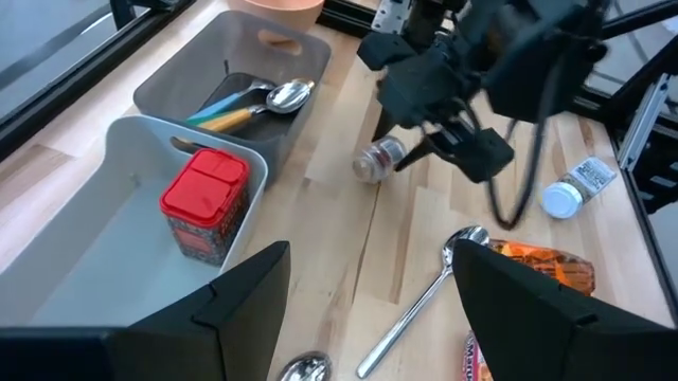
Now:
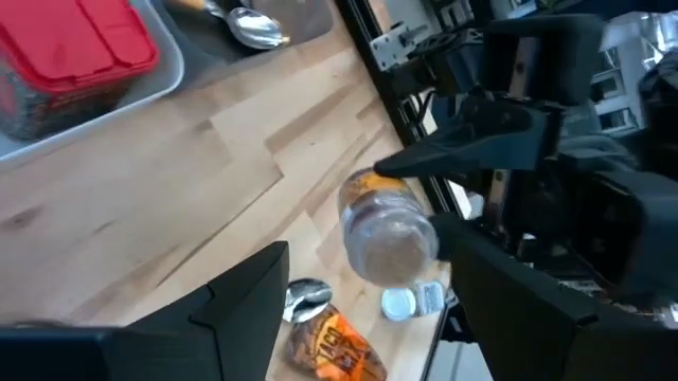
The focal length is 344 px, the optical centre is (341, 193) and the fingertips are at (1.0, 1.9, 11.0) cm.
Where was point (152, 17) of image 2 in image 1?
[228, 145]
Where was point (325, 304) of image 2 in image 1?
[485, 242]
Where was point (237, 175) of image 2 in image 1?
[349, 198]
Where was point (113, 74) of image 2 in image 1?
[234, 192]
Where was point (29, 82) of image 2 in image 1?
[205, 227]
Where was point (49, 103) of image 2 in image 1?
[220, 232]
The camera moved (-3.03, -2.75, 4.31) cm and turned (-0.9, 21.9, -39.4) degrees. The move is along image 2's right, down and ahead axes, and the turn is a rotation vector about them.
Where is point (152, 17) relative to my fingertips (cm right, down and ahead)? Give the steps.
Match in image 1: (228, 145)
Lens distortion: small, but the shift is too small to rely on once the turn is undone
Depth ≈ 19.8 cm
Right of the camera ≈ -11.1 cm
Down from the camera ≈ -10.3 cm
From the fingertips = (right, down, depth) - fingertips = (-11.1, -10.3, 19.8) - (1.0, 1.9, 11.0) = (-12.1, -12.2, 8.8) cm
Would the fingertips close on that exact spot? no
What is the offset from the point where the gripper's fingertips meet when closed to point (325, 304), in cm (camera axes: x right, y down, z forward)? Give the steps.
Match in image 1: (485, 242)
Lens distortion: small
With the camera's turn undone = (485, 242) rotated by (0.9, -21.9, 39.4) degrees = (298, 267)
Disparity in y = 267 - 304 = -37 px
Pixels from centre = 267 - 193 = 74 px
Depth = (focal length · move down - pixels from centre · move ahead) / disparity = (344 · (-2.75) - 74 · 4.31) / (-37) = (-946 - 318.94) / (-37) = -1264.94 / (-37) = 34.2 cm
Right of the camera = (x - centre x) · depth / focal length = (325 - 341) · 34.2 / 344 = -1.6 cm
Down from the camera = (y - centre y) · depth / focal length = (304 - 193) · 34.2 / 344 = 11.0 cm
From the fingertips = (right, down, depth) - fingertips = (-1.6, 11.0, 34.2) - (1.0, 1.9, 11.0) = (-2.6, 9.1, 23.2) cm
Would the fingertips close on that exact spot? no
